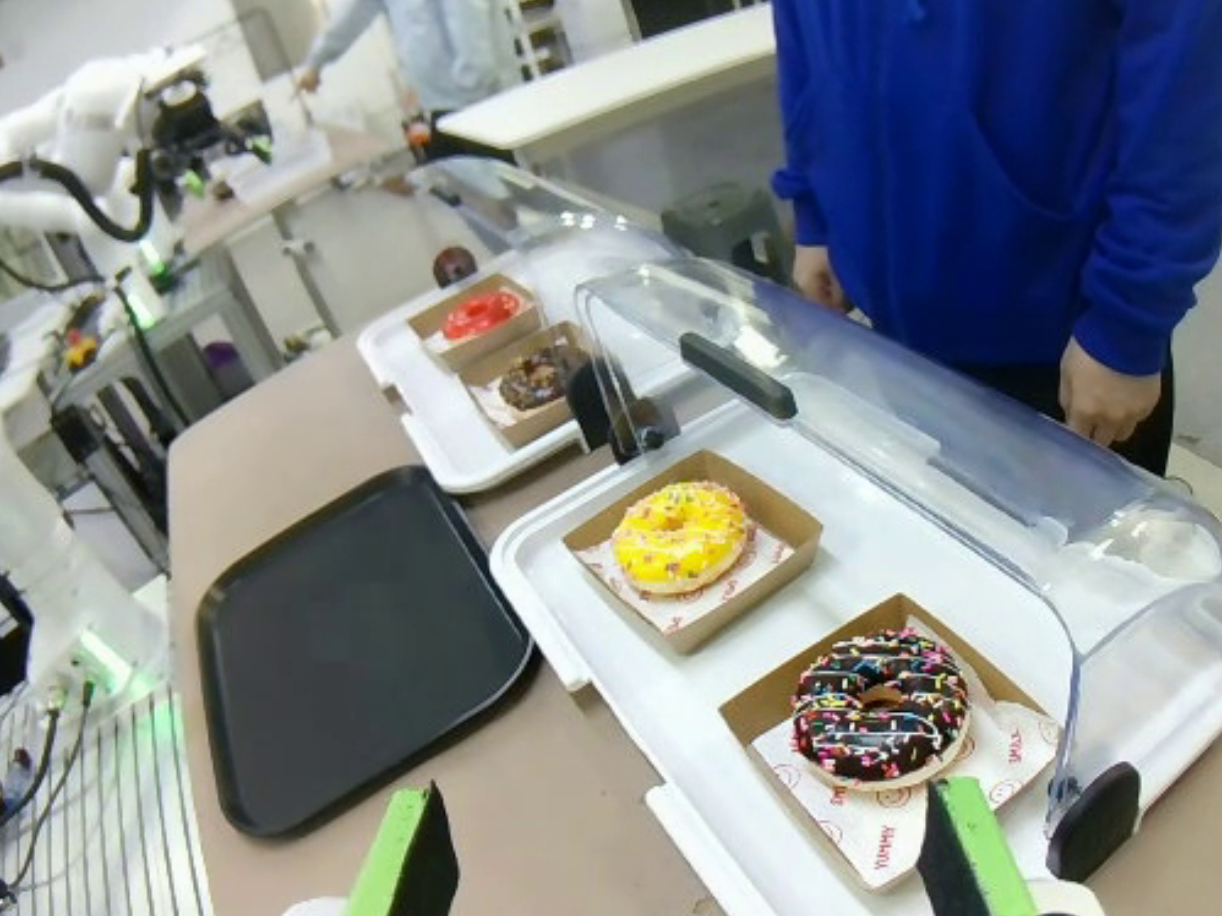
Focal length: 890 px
the dark sprinkled donut at [880, 711] span across = 3.5 inches
the yellow donut at [679, 540] real width = 3.5 inches
d(the shallow cardboard box at [772, 510], the dark sprinkled donut at [880, 711]) = 7.6 inches
depth to the yellow donut at [679, 540] = 22.9 inches
the yellow donut at [679, 540] to the black tray at [358, 638] straight line = 10.8 inches
